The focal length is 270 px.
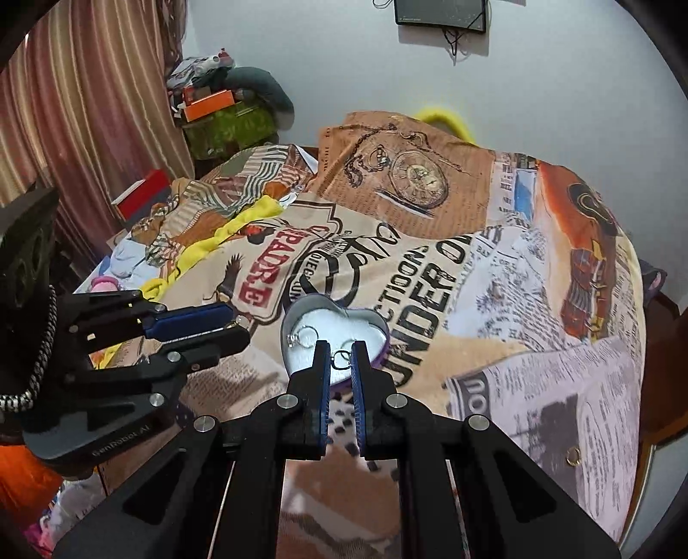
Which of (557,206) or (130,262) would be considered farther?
(130,262)

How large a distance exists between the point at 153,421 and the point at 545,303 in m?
0.387

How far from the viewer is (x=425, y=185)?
1.594 feet

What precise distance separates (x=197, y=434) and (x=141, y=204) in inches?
47.84

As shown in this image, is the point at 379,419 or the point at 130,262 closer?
the point at 379,419

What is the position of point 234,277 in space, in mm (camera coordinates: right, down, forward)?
(-125, -8, 313)

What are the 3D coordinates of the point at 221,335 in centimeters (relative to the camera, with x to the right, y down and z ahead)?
(-6.4, 2.9, 13.7)

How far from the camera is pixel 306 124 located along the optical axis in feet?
4.733

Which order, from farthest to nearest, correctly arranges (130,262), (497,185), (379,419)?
(130,262) > (497,185) > (379,419)

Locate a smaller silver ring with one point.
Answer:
(341, 358)

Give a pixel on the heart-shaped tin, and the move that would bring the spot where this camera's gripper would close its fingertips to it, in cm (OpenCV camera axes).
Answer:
(380,327), offset (3.9, 0.3, 10.7)

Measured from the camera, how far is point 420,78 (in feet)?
3.058

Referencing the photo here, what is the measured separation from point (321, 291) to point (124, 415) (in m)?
0.243

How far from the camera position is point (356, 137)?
1.612 ft

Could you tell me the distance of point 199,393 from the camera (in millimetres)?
223

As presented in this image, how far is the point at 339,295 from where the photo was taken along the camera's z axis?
0.975 ft

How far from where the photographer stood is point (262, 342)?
0.276 meters

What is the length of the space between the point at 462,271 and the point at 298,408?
0.284m

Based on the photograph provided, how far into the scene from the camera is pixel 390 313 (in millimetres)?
272
